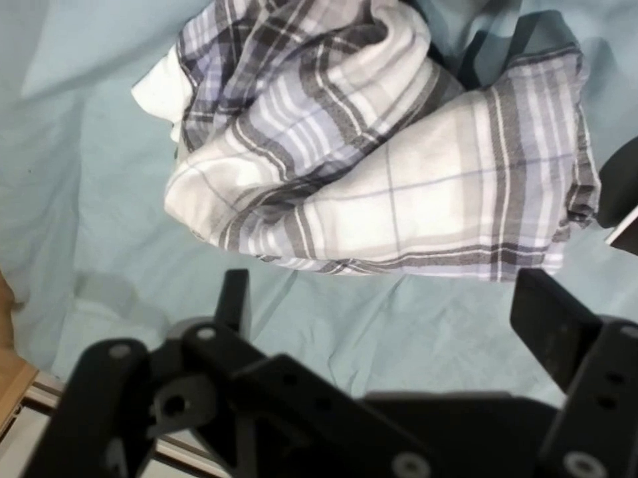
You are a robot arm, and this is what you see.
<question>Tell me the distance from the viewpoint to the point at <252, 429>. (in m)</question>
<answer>approx. 0.09 m</answer>
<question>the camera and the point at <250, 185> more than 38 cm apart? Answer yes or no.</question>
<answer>no</answer>
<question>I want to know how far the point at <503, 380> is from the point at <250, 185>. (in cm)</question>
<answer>approx. 42 cm</answer>
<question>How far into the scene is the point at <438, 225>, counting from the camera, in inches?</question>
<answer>approx. 10 in</answer>
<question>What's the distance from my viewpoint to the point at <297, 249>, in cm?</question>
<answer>approx. 28 cm</answer>
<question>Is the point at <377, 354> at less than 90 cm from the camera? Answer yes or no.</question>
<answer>yes</answer>
